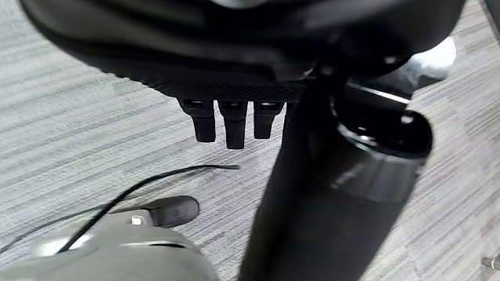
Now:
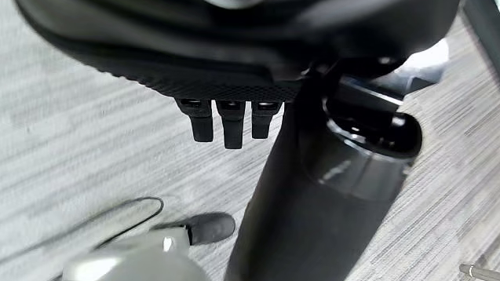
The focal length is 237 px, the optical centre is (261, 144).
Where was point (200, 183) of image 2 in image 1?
[264, 155]
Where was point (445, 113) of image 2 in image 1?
[476, 118]
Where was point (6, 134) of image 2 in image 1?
[103, 92]
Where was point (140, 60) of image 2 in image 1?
on the gripper
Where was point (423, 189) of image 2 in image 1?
[454, 185]
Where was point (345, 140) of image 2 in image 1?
moved
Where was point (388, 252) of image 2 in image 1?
[421, 238]
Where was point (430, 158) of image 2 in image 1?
[462, 157]
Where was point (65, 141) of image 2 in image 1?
[154, 104]
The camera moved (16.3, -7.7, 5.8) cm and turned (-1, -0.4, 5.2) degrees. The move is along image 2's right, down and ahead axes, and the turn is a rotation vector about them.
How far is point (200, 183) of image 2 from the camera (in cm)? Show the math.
In image 1: (264, 155)
Lens distortion: small
Without the rotation = (264, 155) rotated by (1, 0.4, -5.2) degrees = (266, 150)
Disparity in x = 266 - 200 = 66 px
Pixels from centre = 266 - 261 = 5 px
Depth = (focal length * move right - pixels from centre * move ahead) / disparity = (237 * 16.3 - 5 * 5.8) / 66 = (3863.1 - 29) / 66 = 3834.1 / 66 = 58.1 cm
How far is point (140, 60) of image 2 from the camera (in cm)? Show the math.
In image 1: it moves with the camera, so can't triangulate
Estimated depth ≈ 6.1 cm
